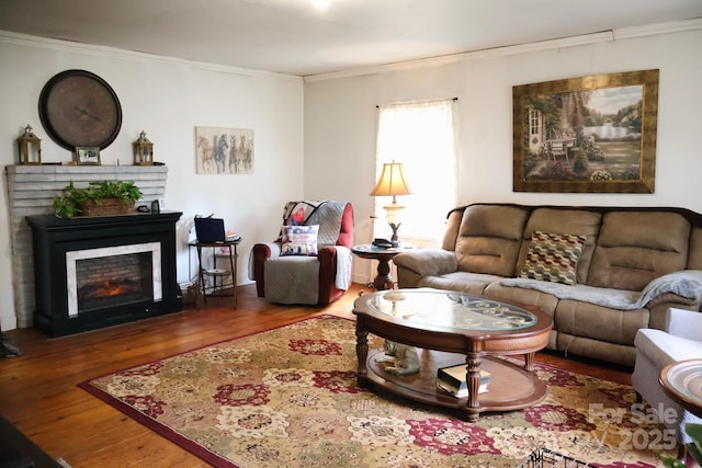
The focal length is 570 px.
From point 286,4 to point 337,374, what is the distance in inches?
96.5

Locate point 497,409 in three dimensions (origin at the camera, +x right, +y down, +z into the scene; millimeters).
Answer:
(781, 936, 3018)

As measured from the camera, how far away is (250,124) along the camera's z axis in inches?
249

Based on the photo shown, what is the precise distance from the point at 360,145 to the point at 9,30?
341cm

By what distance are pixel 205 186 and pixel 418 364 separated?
3397 mm

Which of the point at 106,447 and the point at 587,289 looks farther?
the point at 587,289

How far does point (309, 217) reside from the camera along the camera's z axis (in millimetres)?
5926

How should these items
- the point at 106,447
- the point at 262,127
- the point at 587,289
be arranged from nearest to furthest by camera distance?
the point at 106,447, the point at 587,289, the point at 262,127

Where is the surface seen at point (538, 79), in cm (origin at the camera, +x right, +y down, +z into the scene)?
(163, -135, 494)

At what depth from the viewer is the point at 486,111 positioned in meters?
5.28

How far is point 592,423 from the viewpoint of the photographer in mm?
2977

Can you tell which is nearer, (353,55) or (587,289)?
(587,289)

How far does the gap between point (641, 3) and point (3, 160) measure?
4.87 m

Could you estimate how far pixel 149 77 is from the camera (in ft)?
17.7

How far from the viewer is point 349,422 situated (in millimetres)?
2998

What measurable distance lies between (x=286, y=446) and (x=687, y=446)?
195 centimetres

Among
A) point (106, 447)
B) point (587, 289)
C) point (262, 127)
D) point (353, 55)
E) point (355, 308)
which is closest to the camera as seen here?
point (106, 447)

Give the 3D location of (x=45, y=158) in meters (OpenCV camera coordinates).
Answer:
(-2.57, -0.64, 4.77)

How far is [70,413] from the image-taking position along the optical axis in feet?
10.2

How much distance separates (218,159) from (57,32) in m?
1.98

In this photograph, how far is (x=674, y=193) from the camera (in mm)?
4352

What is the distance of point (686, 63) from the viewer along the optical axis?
422 centimetres

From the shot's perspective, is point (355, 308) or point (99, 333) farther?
point (99, 333)
